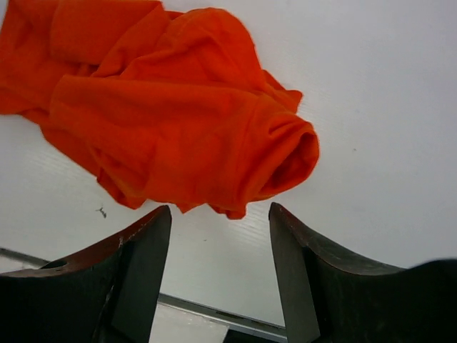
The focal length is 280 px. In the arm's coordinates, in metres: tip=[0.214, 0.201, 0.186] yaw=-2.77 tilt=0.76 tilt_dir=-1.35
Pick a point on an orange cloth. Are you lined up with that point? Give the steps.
Orange cloth: at (159, 99)
Where the gripper would land if lowered vertically: (213, 193)
Error right in the picture ~ -0.037 m
Error up in the picture ~ 0.066 m
Picture right, in the arm's axes = (cos(yaw), sin(yaw)) = (cos(-2.77), sin(-2.77)) = (-0.932, -0.363)
Picture up, in the arm's axes = (-sin(yaw), cos(yaw)) = (0.363, -0.932)
Move = error right * picture right + error up * picture up = -0.037 * (-0.932, -0.363) + 0.066 * (0.363, -0.932) = (0.058, -0.048) m
Goal = tip + move = (0.214, 0.201) + (0.058, -0.048) = (0.272, 0.153) m
Length of the move = sqrt(0.058**2 + (-0.048)**2) = 0.075 m
Lined up (within 0.02 m)? 0.075 >= 0.02, so no
